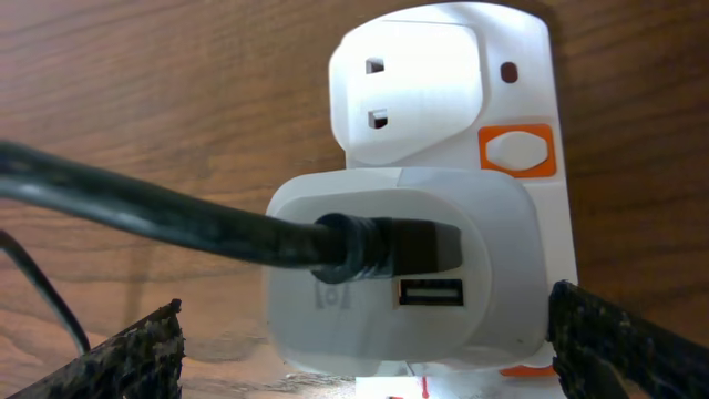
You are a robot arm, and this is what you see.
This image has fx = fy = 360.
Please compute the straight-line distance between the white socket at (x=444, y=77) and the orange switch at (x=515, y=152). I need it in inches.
roughly 1.2 inches
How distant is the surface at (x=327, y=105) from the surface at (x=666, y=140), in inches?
approx 4.7 inches
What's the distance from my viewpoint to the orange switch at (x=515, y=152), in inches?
About 4.1 inches.
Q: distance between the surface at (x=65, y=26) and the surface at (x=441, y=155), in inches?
approx 10.0 inches
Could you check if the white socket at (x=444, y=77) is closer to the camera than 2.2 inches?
no
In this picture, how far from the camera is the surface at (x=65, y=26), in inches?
Maybe 8.8 inches.
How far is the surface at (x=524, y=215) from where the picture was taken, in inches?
Somewhere near 2.9 inches.
